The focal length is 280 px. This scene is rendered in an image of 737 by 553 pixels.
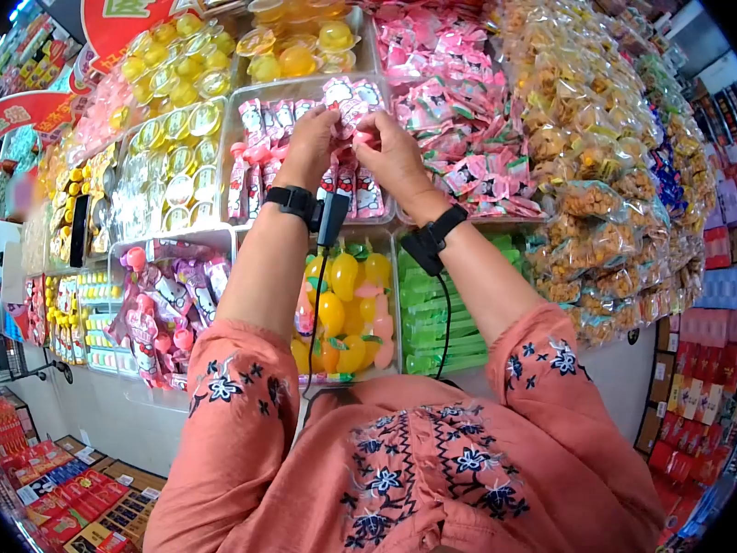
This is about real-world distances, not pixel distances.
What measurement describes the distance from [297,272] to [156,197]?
0.390 metres

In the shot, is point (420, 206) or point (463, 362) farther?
point (463, 362)

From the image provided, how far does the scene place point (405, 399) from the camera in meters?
0.390

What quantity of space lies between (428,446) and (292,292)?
0.219 meters

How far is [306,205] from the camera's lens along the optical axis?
0.327 meters

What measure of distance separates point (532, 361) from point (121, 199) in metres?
0.755

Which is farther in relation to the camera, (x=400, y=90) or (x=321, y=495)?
(x=400, y=90)

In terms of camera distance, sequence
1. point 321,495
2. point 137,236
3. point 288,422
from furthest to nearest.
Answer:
1. point 137,236
2. point 288,422
3. point 321,495

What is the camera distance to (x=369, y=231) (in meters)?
0.540

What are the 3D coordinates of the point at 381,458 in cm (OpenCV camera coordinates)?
(1.3, 16.5, 21.9)

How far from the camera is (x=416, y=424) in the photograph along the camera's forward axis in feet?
0.840

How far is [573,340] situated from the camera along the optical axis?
0.853 feet

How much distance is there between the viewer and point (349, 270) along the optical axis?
0.539 meters

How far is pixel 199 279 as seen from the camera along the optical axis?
39.8 centimetres

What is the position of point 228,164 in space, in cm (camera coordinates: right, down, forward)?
(-27.8, -22.3, 48.5)

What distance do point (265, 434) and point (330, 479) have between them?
6.6 cm

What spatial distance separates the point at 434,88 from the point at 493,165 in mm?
183

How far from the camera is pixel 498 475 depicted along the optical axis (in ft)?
0.529

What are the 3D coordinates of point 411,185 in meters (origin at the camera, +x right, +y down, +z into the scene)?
(0.053, -0.111, 0.334)

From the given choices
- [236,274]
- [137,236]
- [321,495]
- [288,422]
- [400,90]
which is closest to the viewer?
[321,495]

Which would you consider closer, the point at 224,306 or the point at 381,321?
the point at 224,306

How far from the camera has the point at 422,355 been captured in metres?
0.532

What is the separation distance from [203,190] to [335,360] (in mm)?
418
